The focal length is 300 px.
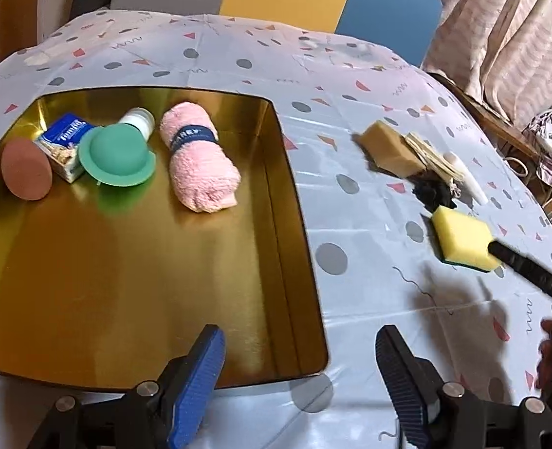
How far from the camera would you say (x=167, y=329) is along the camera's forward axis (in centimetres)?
18.4

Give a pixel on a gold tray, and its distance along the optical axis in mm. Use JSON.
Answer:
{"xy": [302, 251], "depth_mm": 194}

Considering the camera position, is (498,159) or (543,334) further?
(498,159)

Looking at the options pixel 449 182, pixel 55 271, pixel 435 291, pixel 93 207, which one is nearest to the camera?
pixel 55 271

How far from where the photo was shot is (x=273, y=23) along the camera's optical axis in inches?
32.02

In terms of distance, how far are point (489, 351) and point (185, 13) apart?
3.605ft

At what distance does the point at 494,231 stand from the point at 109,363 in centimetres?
54.8

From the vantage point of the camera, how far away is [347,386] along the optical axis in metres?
0.188

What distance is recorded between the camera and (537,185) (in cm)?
154.9

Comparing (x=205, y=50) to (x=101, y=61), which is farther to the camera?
(x=205, y=50)

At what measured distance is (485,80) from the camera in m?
0.976

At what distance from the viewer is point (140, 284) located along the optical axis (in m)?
0.199

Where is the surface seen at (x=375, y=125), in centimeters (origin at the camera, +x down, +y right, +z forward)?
(-14.1, 13.6, 38.8)

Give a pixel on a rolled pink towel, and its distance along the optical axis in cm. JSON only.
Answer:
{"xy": [202, 156], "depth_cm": 23.6}

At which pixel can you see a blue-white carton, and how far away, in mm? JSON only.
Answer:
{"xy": [63, 144], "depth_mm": 220}

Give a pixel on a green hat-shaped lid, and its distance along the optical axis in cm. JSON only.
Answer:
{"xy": [117, 156], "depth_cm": 22.1}

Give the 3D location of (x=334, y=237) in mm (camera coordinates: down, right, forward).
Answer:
(12, 55, 279)

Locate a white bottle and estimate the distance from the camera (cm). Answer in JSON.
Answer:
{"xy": [138, 122], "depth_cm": 24.9}

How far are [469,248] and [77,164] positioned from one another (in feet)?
1.401

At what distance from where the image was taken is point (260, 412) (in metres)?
0.164

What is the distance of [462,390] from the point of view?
64 mm

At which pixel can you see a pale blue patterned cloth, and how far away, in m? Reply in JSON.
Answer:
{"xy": [355, 421], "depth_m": 0.172}

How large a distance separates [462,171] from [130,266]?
467 millimetres
